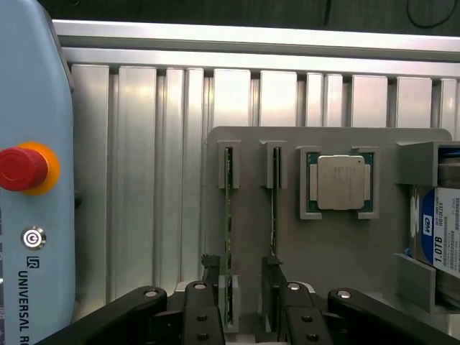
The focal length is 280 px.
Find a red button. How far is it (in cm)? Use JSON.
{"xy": [23, 165], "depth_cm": 17.9}
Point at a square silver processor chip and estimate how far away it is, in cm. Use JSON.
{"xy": [341, 172], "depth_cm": 22.2}
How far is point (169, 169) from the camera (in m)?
0.24
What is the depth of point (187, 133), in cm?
24.0
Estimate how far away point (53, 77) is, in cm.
19.7
